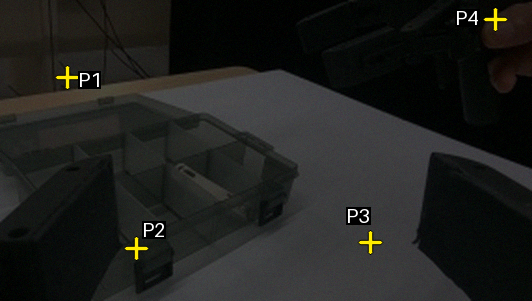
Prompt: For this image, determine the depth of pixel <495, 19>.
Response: 21.7 cm, roughly.

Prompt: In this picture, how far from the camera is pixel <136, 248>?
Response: I'd estimate 23.9 cm.

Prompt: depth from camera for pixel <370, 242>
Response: About 35.1 cm from the camera.

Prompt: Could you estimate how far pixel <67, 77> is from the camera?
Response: 143.9 cm or so.

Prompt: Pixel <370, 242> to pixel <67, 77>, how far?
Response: Looks like 140.7 cm.

